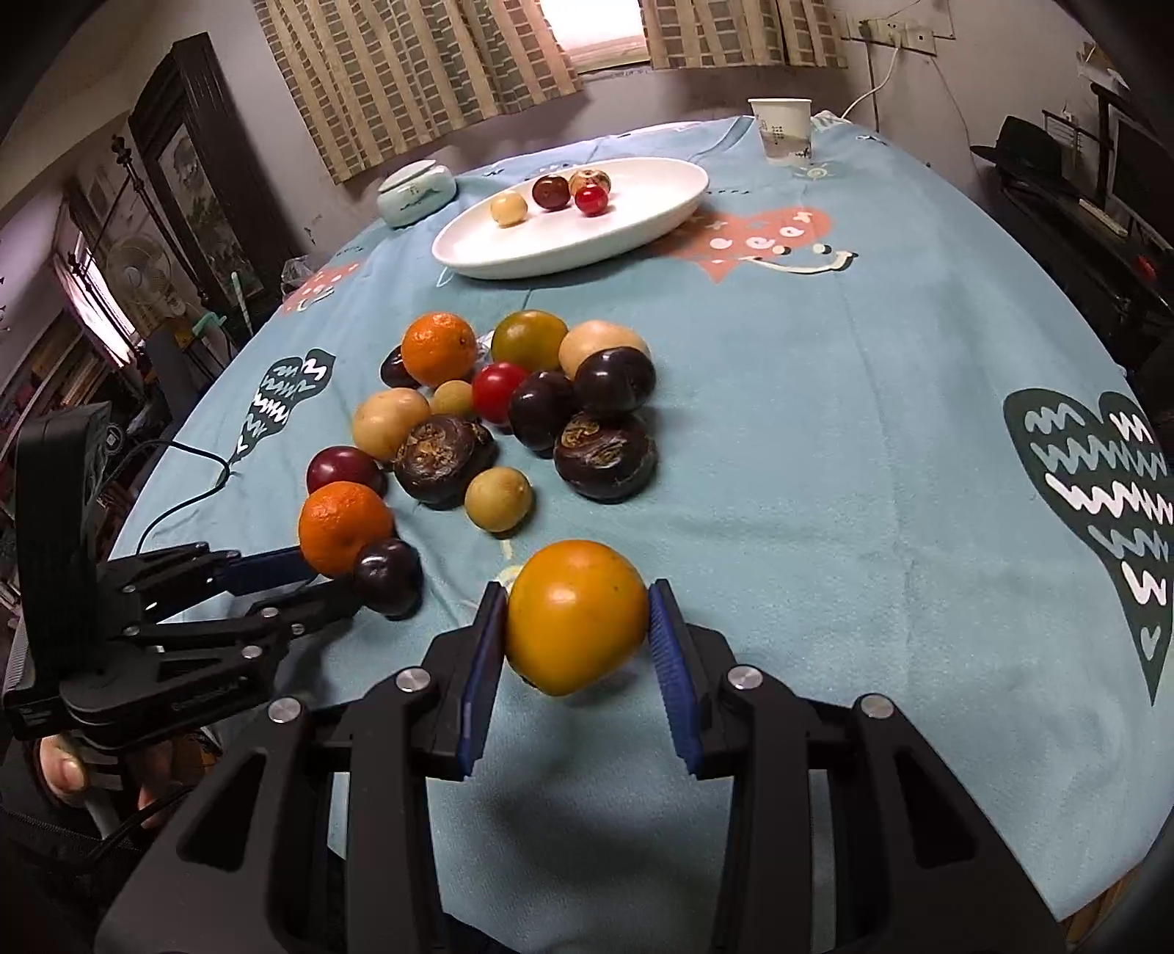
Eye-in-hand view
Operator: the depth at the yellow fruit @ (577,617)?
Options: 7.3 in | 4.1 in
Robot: 4.1 in
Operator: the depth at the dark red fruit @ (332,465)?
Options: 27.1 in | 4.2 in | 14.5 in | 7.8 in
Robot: 7.8 in
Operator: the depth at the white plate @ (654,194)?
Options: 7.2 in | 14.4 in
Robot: 14.4 in
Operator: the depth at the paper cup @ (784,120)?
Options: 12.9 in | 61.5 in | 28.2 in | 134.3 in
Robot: 12.9 in
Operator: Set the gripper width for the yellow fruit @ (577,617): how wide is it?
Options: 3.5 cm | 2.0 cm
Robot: 3.5 cm
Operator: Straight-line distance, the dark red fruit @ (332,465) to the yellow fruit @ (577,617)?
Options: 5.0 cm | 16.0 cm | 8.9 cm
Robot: 16.0 cm
